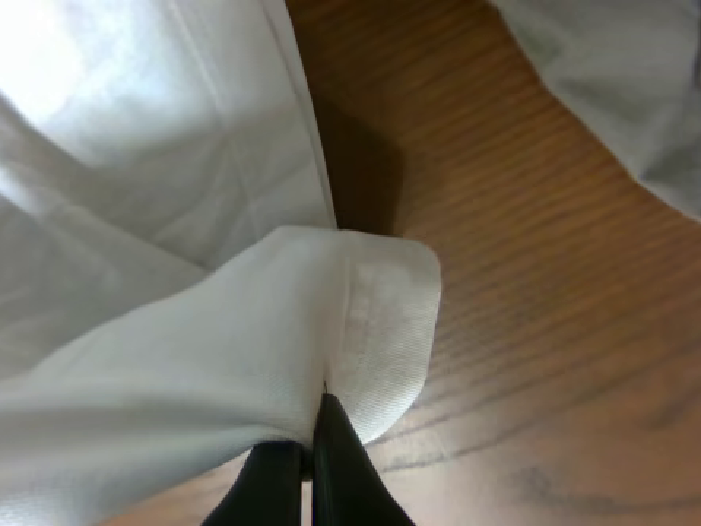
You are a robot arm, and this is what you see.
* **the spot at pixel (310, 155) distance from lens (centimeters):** 15.2
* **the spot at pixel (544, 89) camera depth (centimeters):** 15.0
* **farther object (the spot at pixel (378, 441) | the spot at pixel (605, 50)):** spot at pixel (378, 441)
